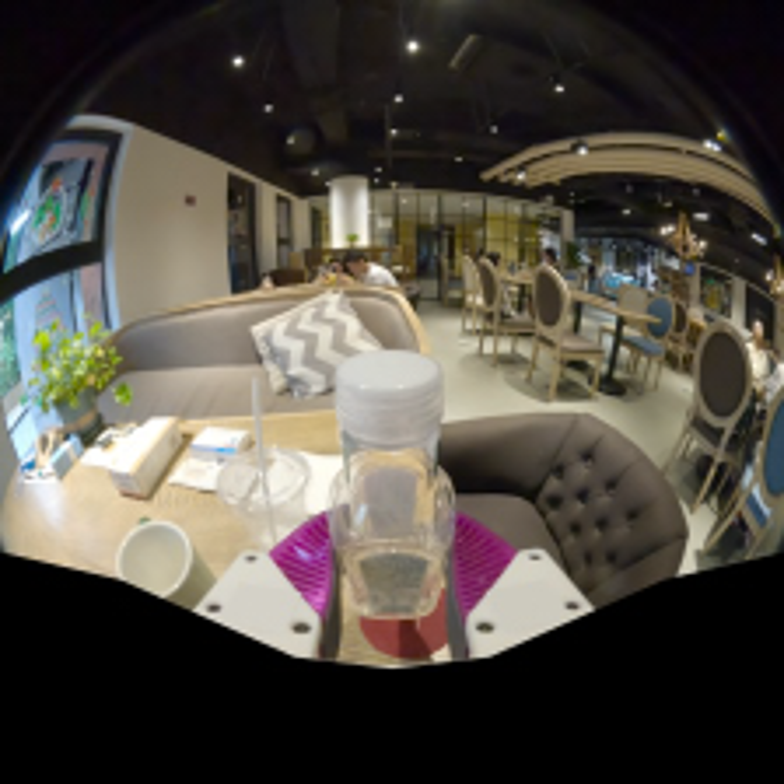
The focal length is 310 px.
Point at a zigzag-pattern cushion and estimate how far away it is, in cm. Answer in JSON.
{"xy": [309, 348], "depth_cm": 112.5}
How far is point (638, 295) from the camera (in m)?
2.628
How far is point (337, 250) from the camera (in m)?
4.148
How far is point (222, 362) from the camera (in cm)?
132.9
